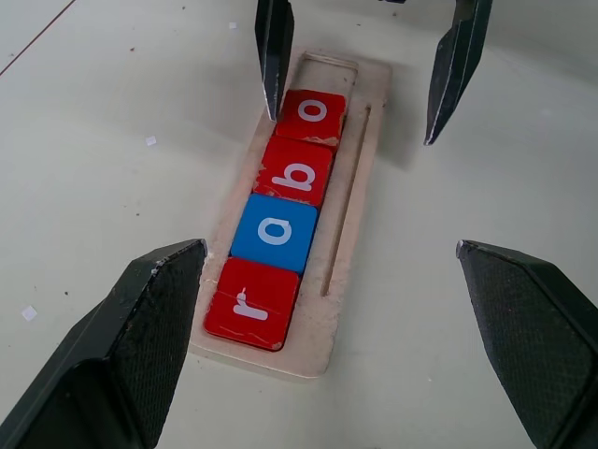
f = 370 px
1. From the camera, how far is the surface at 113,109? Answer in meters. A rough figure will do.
Roughly 0.19 m from the viewpoint.
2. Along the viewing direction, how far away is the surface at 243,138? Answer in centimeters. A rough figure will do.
19 cm, roughly.
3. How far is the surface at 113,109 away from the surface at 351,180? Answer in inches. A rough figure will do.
roughly 5 in
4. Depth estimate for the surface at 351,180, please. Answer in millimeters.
Roughly 172 mm.
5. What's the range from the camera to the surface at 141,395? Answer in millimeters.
Estimated at 65 mm.
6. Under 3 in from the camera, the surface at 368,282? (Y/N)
N.
